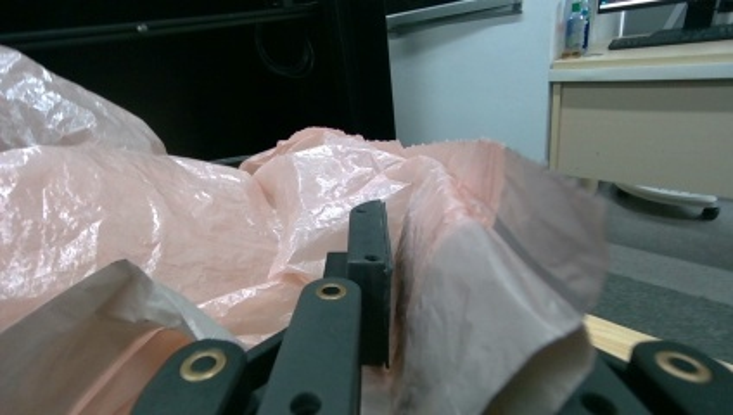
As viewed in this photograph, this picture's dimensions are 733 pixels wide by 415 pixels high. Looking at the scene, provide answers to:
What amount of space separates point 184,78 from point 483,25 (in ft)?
3.58

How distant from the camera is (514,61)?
137.8cm

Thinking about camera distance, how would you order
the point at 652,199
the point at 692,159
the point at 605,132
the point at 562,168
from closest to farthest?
the point at 692,159 < the point at 605,132 < the point at 562,168 < the point at 652,199

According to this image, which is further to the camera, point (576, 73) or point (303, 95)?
point (303, 95)

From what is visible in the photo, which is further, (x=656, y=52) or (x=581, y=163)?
(x=581, y=163)

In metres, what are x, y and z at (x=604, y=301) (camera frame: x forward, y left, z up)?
(1.260, -0.811, -0.316)

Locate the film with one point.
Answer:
(483,286)

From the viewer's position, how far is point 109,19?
1.06 m

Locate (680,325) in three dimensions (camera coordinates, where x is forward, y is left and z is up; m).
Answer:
(1.128, -0.957, -0.356)

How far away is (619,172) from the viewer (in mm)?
1311

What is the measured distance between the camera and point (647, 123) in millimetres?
1187

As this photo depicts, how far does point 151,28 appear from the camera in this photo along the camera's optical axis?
1087 millimetres

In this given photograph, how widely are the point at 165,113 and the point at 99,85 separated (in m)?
0.19

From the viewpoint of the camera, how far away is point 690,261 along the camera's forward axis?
53.93 inches

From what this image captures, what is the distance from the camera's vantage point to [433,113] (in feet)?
5.65

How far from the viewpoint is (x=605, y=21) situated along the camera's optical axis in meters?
1.54

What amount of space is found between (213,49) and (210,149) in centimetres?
34.9

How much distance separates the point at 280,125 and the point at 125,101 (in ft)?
1.86
